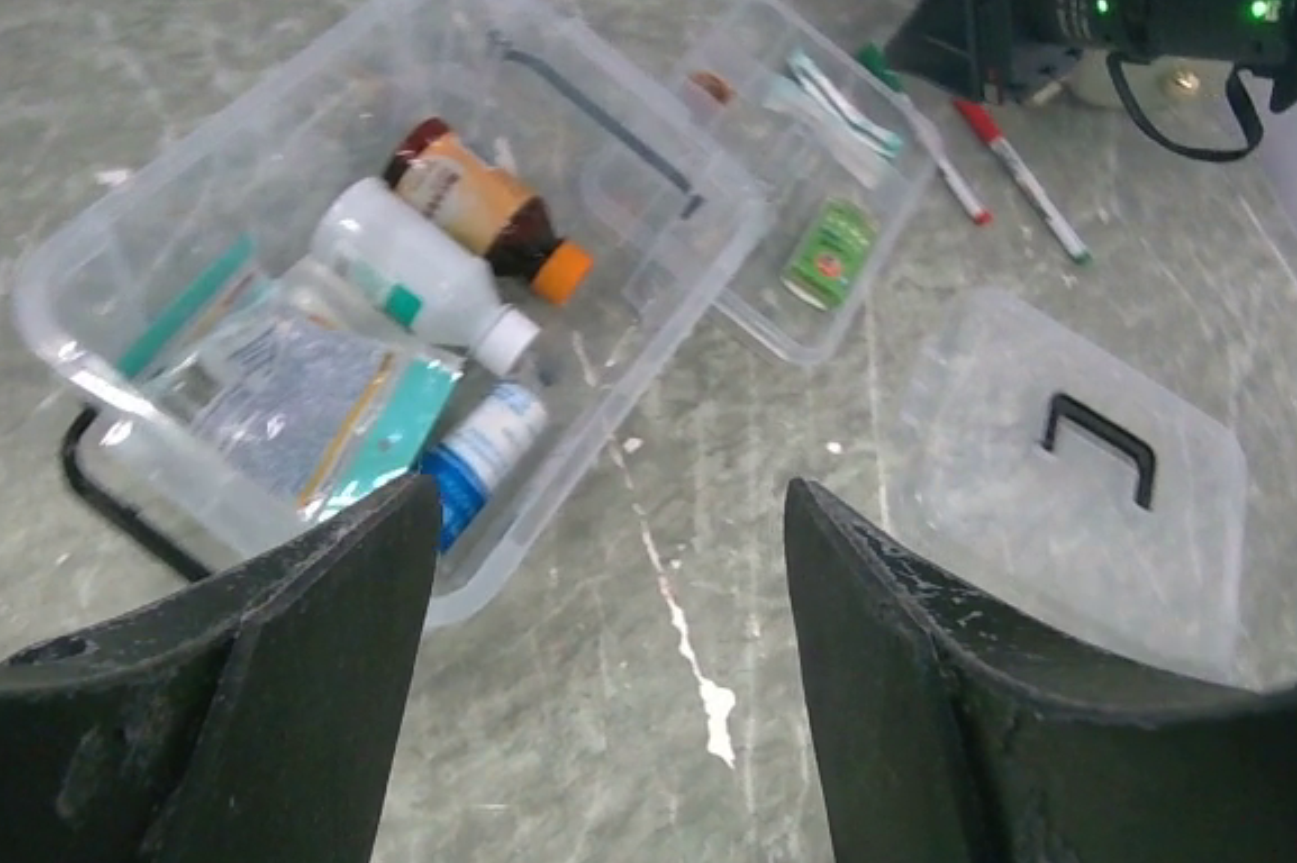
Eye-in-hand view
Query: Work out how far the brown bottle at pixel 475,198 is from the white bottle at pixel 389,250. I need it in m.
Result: Approx. 0.047 meters.
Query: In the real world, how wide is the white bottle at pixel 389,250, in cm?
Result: Approx. 4.2 centimeters.
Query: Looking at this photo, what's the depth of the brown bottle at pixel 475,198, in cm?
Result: Approx. 39.4 centimeters.
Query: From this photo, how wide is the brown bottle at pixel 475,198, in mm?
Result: Approx. 39 millimeters.
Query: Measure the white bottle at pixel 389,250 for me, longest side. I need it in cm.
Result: Approx. 10.0 centimeters.
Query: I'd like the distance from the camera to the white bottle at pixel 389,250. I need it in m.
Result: Approx. 0.371 meters.
